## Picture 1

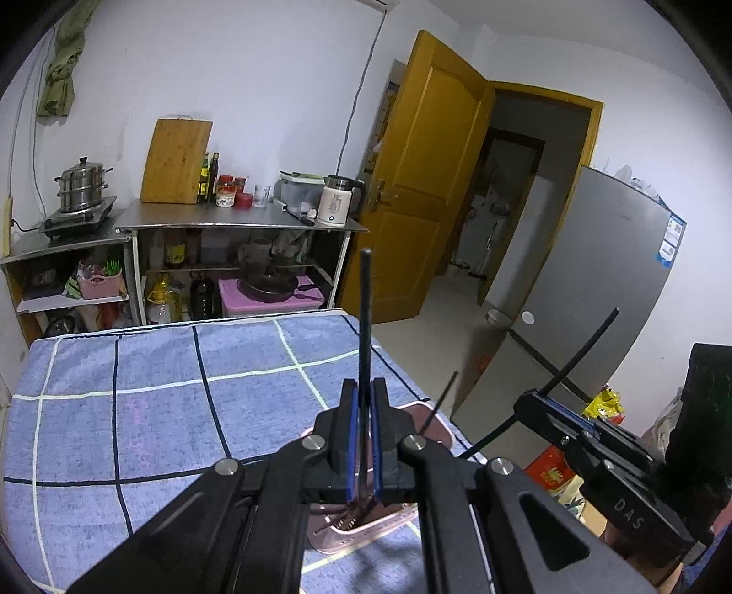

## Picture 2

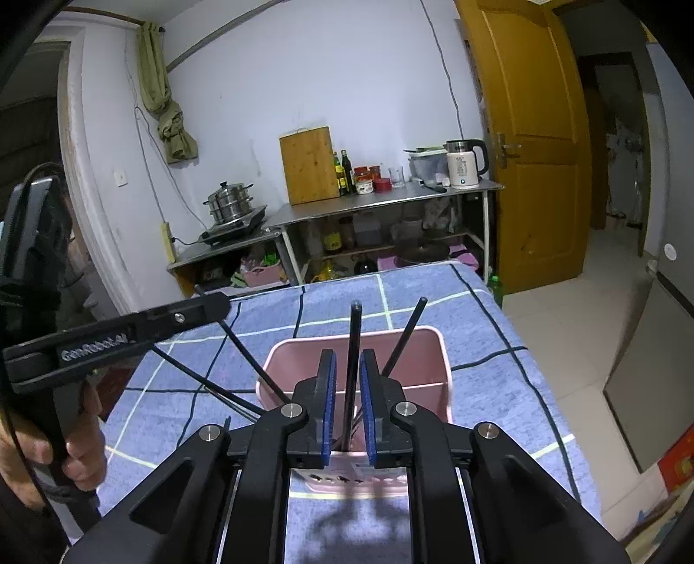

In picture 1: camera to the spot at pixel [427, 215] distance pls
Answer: The depth is 1.71 m.
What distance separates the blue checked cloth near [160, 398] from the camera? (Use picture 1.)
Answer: It's 0.33 m away.
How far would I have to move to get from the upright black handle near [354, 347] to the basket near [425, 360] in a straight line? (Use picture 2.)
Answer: Looks like 0.13 m.
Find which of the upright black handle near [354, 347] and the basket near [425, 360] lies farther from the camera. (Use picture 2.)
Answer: The basket is further.
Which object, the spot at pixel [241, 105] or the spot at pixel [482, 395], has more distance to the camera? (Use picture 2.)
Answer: I'd go with the spot at pixel [241, 105].
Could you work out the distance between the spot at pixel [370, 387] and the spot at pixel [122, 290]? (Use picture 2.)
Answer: Around 1.46 m, point to point.
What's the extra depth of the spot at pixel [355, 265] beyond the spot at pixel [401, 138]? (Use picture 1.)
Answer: The spot at pixel [355, 265] is 0.34 m farther back.
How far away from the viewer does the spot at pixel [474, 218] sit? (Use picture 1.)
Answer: Around 3.39 m.
